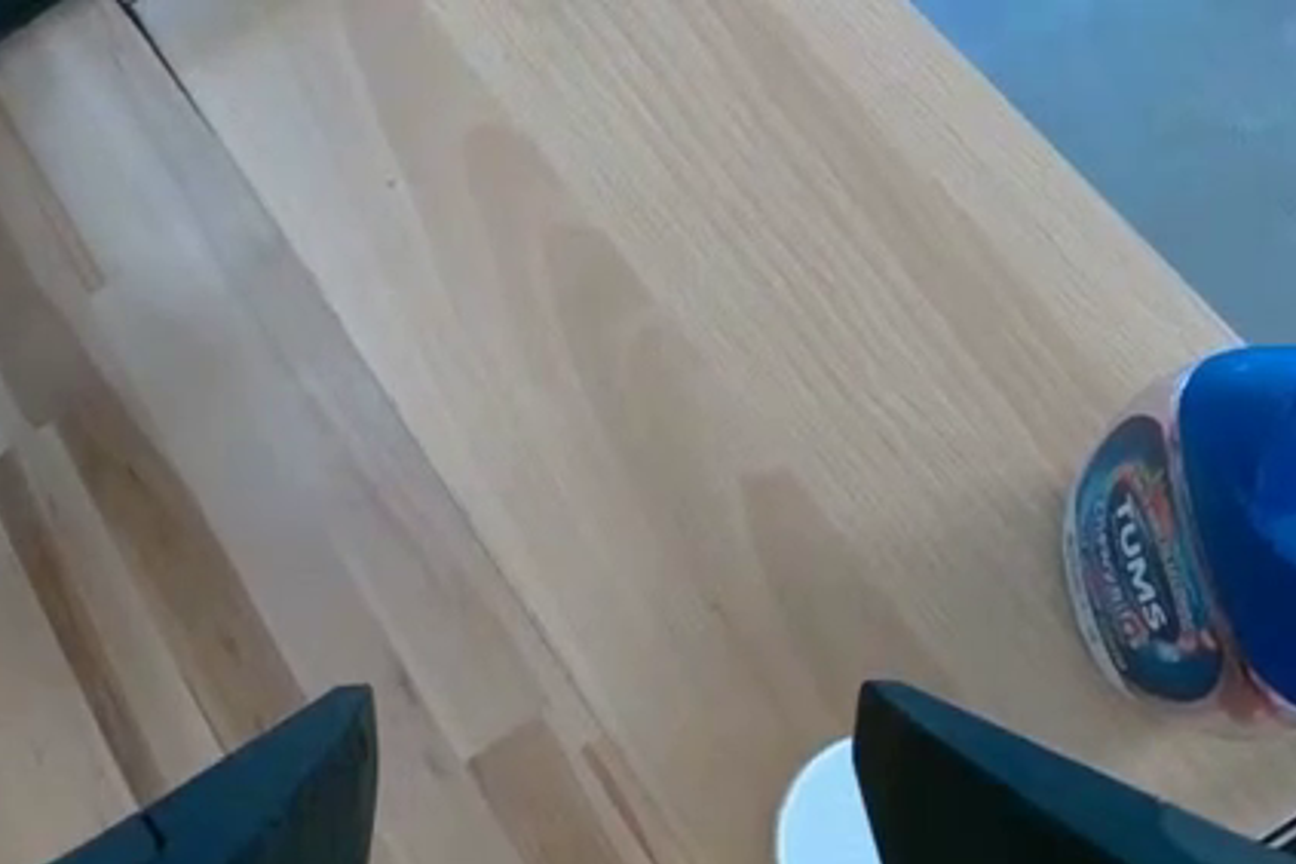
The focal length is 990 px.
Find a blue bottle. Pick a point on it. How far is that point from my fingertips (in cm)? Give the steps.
Where the fingertips would meet: pixel (633, 722), depth ~ 10.9 cm
Blue bottle: pixel (1294, 534), depth ~ 16.5 cm
Forward = object depth - fingertip depth = 16.5 - 10.9 = 5.6 cm
Right of the fingertips ~ 11.7 cm
Down from the fingertips ~ -2.2 cm
Distance = sqrt(forward**2 + right**2 + down**2) = sqrt(5.6**2 + 11.7**2 + (-2.2)**2) = 13.2 cm
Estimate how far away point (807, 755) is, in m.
0.25
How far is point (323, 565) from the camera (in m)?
0.45
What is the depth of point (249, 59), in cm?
32.6
